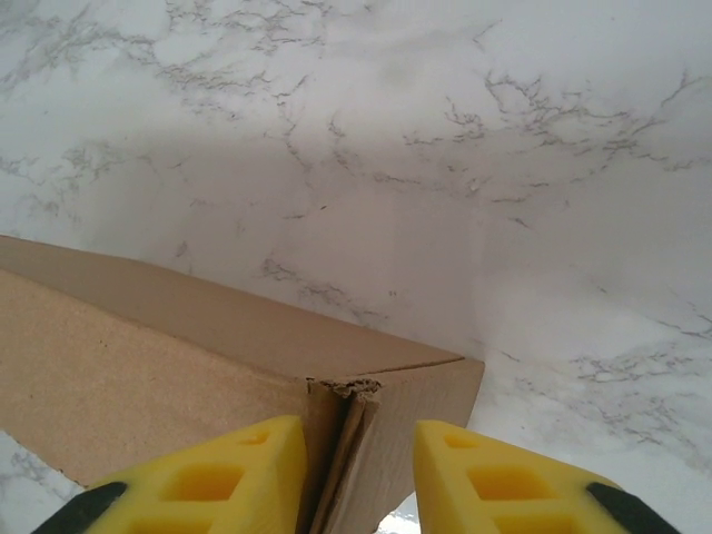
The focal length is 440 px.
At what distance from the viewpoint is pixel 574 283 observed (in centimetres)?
21.5

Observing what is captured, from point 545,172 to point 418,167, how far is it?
7.0 centimetres

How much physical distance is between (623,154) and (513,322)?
0.322ft

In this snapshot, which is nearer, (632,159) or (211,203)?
(632,159)

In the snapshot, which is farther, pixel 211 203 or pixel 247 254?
pixel 211 203

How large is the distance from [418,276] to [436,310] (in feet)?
0.073

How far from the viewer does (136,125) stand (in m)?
0.384

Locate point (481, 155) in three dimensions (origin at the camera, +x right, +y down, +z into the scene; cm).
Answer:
(7.0, -6.5, 24.4)

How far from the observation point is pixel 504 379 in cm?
22.3

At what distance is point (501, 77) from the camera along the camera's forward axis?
9.63 inches

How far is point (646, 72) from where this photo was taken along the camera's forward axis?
213mm

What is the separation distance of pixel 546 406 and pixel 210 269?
0.238m

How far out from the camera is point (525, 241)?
22.8 centimetres

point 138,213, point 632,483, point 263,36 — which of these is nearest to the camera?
point 632,483

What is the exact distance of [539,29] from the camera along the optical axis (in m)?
0.239

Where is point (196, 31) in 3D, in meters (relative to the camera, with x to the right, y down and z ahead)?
(-0.134, -0.201, 0.365)

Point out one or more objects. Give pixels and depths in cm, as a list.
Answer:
- box [146,356]: 12.9 cm

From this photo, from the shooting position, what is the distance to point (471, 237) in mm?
241
